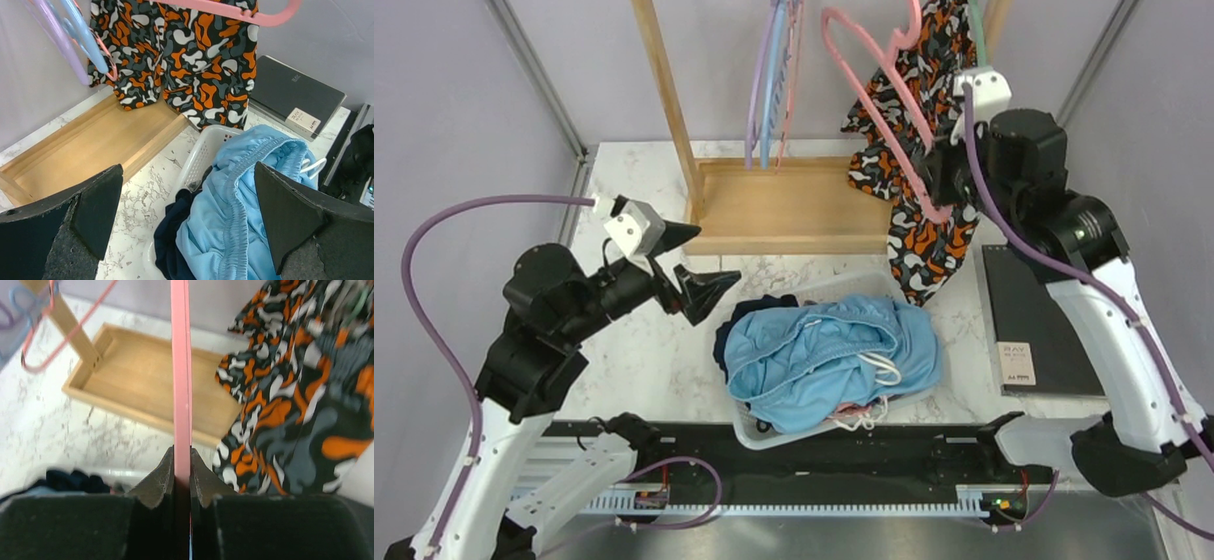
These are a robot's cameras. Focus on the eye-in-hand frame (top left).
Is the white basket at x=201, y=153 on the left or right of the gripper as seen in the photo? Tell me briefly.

Right, as far as I can tell.

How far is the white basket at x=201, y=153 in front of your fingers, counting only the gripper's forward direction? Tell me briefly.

That'd be 23.3cm.

